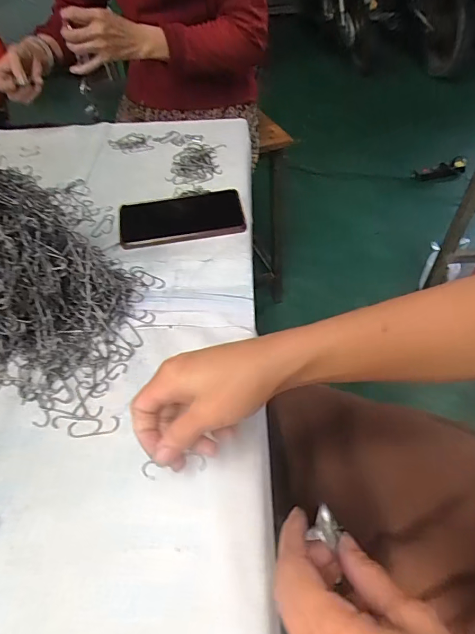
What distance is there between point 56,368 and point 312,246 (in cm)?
142.4

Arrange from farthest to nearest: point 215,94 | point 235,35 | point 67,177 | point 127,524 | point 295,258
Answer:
point 295,258, point 215,94, point 235,35, point 67,177, point 127,524

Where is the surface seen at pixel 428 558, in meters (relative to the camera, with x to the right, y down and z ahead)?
(0.171, 0.217, 0.365)

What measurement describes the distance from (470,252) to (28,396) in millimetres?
1216

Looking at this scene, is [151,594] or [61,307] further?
[61,307]

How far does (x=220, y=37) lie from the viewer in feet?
2.383

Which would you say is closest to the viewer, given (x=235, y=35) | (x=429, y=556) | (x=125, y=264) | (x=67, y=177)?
(x=429, y=556)

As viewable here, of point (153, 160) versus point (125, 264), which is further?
point (153, 160)

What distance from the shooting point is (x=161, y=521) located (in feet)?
1.020

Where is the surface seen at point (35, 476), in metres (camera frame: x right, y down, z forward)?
(-0.169, 0.133, 0.335)

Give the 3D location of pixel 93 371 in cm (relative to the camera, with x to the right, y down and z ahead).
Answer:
(-14.2, 5.4, 39.7)

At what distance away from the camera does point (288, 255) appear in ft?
5.026

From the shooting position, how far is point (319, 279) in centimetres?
160.3

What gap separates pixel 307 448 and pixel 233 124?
1.898 ft

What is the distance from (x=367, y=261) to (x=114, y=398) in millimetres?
1501

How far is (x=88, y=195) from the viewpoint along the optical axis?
593mm

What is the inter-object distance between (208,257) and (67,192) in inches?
10.63

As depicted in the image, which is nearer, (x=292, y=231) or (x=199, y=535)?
(x=199, y=535)

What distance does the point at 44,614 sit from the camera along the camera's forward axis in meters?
0.275

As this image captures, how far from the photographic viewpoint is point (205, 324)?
1.419 ft

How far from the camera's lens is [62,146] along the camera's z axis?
67.7cm

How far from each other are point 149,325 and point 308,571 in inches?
11.45

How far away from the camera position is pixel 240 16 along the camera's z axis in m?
0.697
